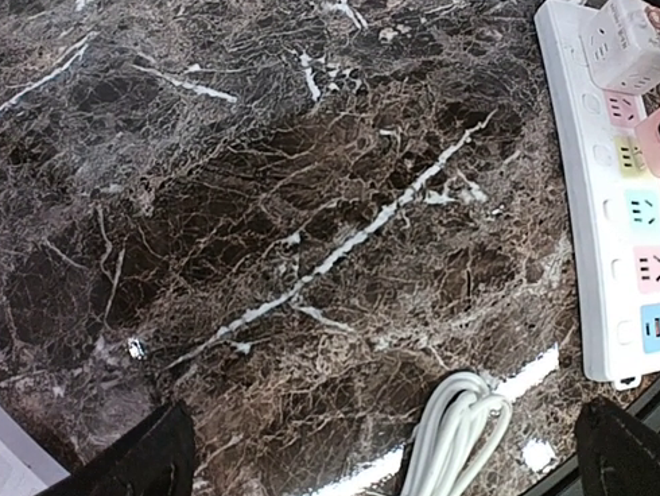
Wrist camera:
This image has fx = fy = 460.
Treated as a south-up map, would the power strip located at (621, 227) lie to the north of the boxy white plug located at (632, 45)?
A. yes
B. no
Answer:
A
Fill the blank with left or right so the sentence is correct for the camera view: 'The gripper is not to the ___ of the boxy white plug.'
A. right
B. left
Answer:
A
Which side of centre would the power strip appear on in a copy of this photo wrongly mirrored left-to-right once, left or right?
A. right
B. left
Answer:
B
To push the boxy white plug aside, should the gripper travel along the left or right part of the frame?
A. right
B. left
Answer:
A
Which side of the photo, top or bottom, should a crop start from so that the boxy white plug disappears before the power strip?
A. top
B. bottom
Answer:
A
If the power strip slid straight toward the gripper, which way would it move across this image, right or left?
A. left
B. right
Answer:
A
